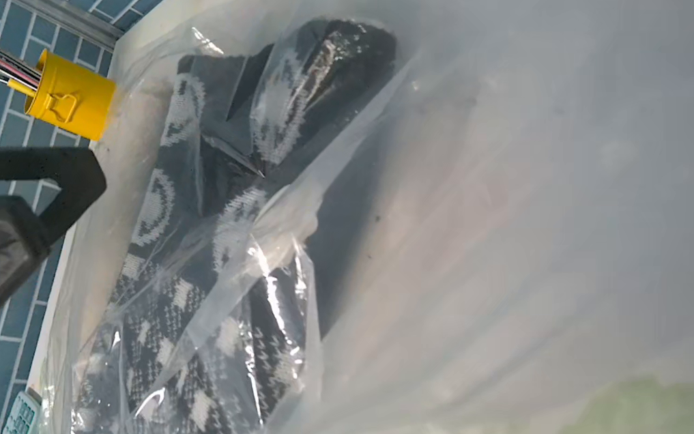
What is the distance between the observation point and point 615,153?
208 millimetres

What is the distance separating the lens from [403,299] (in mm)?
247

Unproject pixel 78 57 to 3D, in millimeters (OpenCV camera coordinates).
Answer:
(-462, -259, 709)

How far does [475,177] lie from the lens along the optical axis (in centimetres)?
24.1

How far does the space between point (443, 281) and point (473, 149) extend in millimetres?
62

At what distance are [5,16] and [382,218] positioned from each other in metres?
0.73

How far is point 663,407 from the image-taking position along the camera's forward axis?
0.18 meters

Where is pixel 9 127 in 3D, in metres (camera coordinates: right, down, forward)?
(-0.546, -0.137, 0.639)

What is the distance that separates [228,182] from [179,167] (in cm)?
7.0

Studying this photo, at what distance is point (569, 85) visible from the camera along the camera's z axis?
227 millimetres

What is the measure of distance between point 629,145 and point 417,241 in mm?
91

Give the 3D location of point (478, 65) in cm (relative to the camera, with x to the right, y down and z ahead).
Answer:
(6.2, -7.1, 25.7)

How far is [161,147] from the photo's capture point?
0.36 meters

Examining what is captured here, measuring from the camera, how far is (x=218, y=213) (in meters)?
0.29

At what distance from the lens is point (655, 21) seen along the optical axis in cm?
21.3

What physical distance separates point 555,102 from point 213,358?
19.8 centimetres

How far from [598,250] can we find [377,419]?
119 mm

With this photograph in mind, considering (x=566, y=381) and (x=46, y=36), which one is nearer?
(x=566, y=381)

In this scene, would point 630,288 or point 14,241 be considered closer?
point 14,241

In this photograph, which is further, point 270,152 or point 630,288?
point 270,152

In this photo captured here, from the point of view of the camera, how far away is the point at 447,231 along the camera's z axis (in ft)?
0.80

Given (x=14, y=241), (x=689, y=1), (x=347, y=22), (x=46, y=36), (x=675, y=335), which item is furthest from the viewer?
(x=46, y=36)

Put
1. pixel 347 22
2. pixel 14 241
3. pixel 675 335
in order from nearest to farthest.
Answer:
pixel 14 241, pixel 675 335, pixel 347 22
